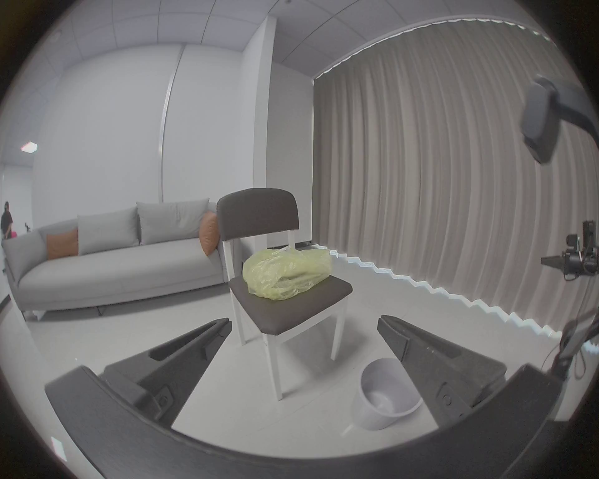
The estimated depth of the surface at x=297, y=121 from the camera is 2089 mm.
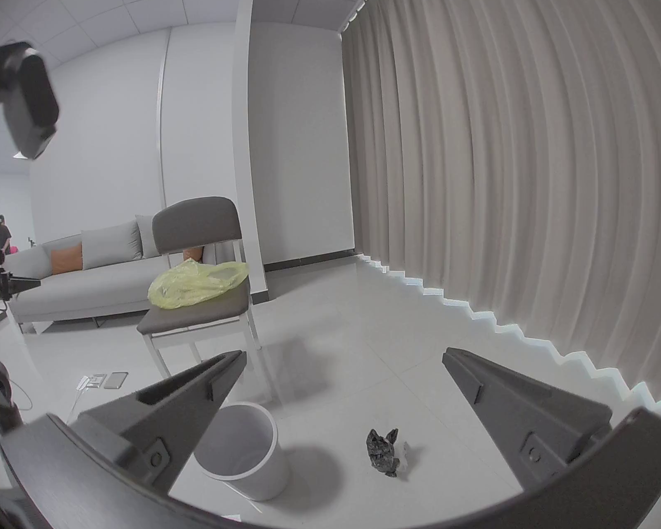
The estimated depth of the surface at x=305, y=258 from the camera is 2445 mm.
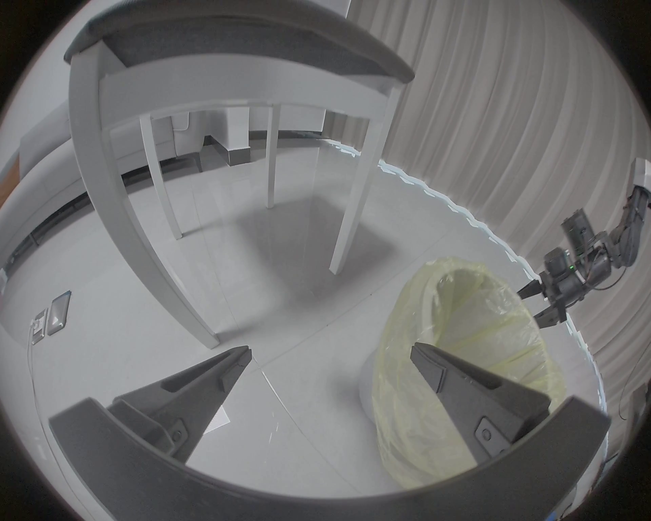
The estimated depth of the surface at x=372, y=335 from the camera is 365 mm.
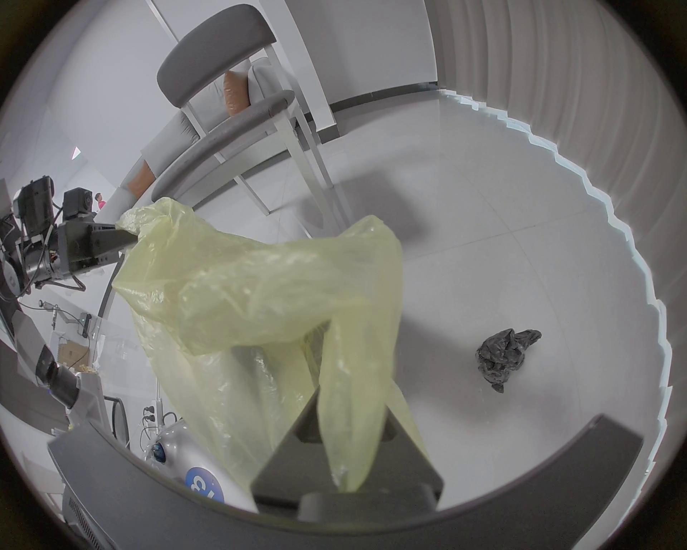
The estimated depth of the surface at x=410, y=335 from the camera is 418 mm.
